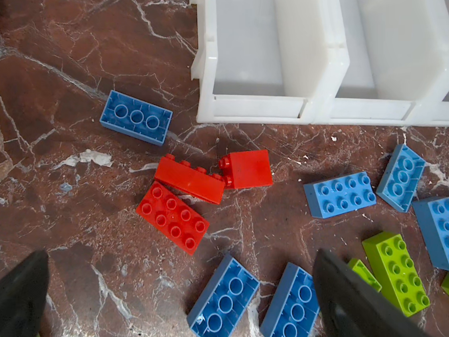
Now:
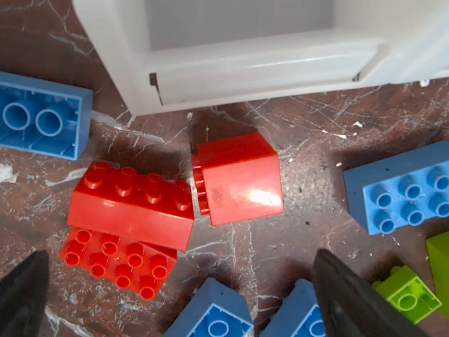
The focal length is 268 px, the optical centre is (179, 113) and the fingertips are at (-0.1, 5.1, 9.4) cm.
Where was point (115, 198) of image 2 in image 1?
[183, 164]
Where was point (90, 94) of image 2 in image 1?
[172, 115]
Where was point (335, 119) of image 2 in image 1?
[294, 152]
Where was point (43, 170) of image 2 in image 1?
[129, 161]
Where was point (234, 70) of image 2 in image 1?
[247, 101]
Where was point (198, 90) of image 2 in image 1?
[231, 109]
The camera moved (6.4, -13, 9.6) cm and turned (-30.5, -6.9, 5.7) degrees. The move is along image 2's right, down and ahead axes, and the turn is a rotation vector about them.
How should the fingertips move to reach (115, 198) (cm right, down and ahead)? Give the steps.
In image 1: (183, 164)
Lens distortion: small
With the camera's turn undone = (183, 164) rotated by (30.5, 6.9, -5.7) degrees = (215, 14)
Disparity in y = 14 − 198 = -184 px
Pixels from centre = 14 − 113 = -99 px
Depth = (focal length × move down − pixels from centre × move ahead) ÷ disparity = (268 × (-13) − (-99) × 9.6) ÷ (-184) = (-3484 − (-950.4)) ÷ (-184) = -2533.6 ÷ (-184) = 13.8 cm
Right of the camera ≈ -3.3 cm
Down from the camera ≈ 4.1 cm
Offset = (right, down, depth) − fingertips = (-3.3, 4.1, 13.8) − (-0.1, 5.1, 9.4) = (-3.2, -1.0, 4.4) cm
Would closing now pinch that exact spot? no
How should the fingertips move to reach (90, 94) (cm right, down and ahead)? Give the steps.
In image 1: (172, 115)
Lens distortion: small
With the camera's turn undone = (172, 115) rotated by (30.5, 6.9, -5.7) degrees = (199, -43)
Disparity in y = -43 − 94 = -137 px
Pixels from centre = -43 − 113 = -156 px
Depth = (focal length × move down − pixels from centre × move ahead) ÷ disparity = (268 × (-13) − (-156) × 9.6) ÷ (-137) = (-3484 − (-1497.6)) ÷ (-137) = -1986.4 ÷ (-137) = 14.5 cm
Right of the camera = (x − centre x) × depth ÷ focal length = (90 − 179) × 14.5 ÷ 268 = -4.8 cm
Down from the camera = (y − centre y) × depth ÷ focal length = (94 − 113) × 14.5 ÷ 268 = -1.0 cm
Offset = (right, down, depth) − fingertips = (-4.8, -1.0, 14.5) − (-0.1, 5.1, 9.4) = (-4.7, -6.1, 5.1) cm
Would closing now pinch that exact spot? no
